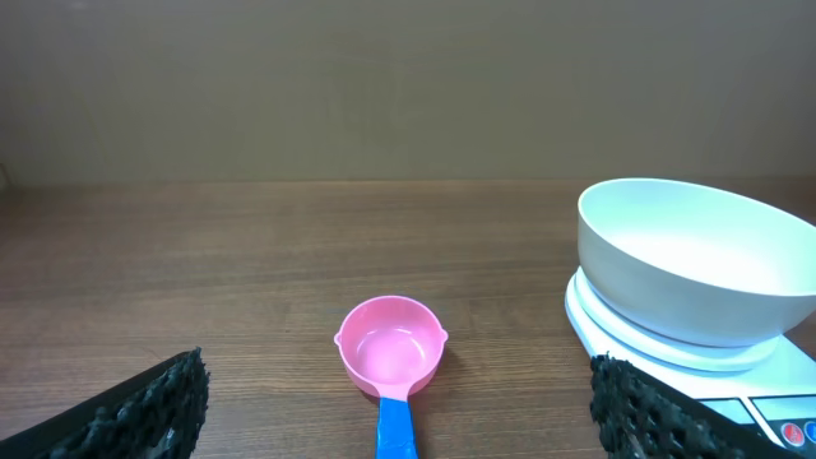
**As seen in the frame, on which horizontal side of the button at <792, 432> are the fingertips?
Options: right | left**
left

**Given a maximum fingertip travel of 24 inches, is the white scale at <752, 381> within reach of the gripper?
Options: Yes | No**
Yes

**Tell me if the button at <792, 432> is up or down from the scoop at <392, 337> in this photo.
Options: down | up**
down

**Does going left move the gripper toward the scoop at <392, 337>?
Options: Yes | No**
Yes

